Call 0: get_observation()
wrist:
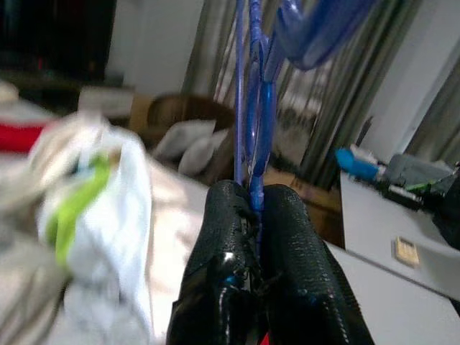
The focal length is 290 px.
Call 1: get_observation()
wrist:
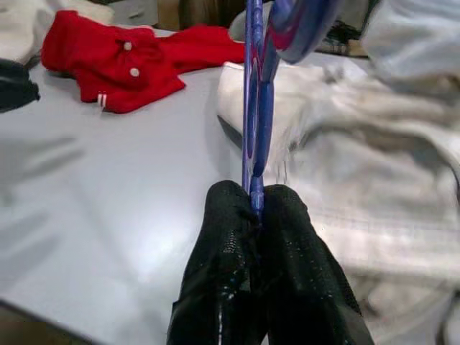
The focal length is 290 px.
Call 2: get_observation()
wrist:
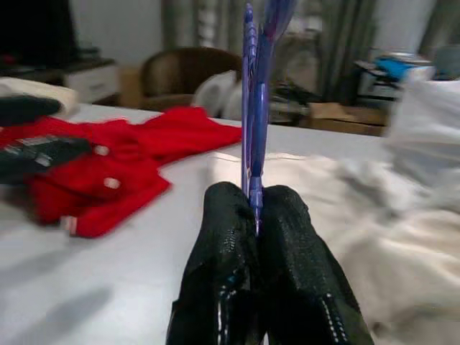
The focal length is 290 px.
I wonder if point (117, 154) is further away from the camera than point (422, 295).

Yes.

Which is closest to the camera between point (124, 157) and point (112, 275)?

Point (112, 275).

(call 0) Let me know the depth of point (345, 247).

~67.2 centimetres.

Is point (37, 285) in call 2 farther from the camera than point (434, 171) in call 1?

Yes.

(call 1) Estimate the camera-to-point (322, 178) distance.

~21.6 centimetres.

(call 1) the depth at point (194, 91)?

~47.2 centimetres.

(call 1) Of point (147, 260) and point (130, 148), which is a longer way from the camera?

Point (130, 148).

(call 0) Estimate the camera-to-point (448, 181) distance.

~108.0 centimetres.

